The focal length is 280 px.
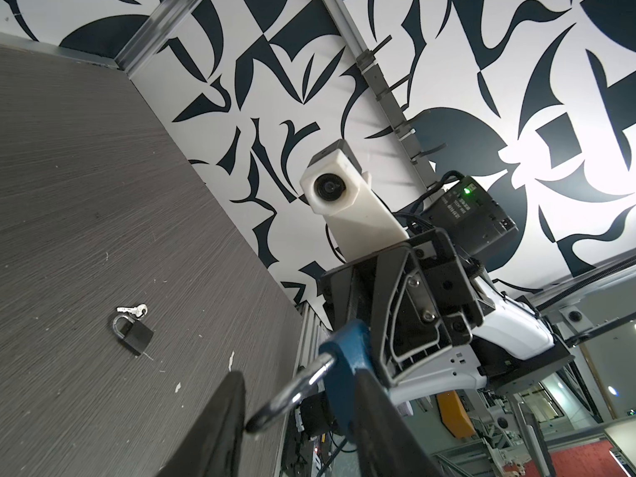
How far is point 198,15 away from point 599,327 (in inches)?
40.90

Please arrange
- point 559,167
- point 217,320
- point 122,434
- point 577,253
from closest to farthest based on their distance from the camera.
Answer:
point 122,434, point 217,320, point 559,167, point 577,253

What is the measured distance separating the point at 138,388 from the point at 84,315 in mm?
102

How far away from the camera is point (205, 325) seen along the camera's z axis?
0.457 metres

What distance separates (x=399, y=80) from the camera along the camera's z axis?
1.823 ft

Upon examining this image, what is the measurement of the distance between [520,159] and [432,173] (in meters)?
0.190

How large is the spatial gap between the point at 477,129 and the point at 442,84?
121 millimetres

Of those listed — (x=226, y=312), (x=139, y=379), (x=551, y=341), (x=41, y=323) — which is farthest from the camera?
(x=226, y=312)

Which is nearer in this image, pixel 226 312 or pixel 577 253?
pixel 226 312

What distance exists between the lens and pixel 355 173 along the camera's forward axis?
0.617ft

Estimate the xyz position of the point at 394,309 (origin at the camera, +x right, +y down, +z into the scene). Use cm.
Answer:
(4.0, 3.5, 15.6)

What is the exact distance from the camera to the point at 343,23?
0.562 m

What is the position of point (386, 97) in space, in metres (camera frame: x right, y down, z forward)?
(0.142, -0.283, 0.600)

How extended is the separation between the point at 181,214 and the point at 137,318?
0.744 feet

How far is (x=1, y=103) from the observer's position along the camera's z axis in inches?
12.60

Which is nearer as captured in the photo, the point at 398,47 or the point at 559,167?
the point at 398,47

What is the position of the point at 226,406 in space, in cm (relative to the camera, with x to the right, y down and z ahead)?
(-2.2, 3.8, 6.7)

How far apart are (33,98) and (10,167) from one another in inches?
5.30

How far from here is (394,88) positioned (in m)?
0.571

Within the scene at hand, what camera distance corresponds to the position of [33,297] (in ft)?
0.878

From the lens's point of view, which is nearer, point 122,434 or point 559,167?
point 122,434

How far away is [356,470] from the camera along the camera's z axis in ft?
2.117

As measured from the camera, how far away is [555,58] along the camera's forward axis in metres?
0.577
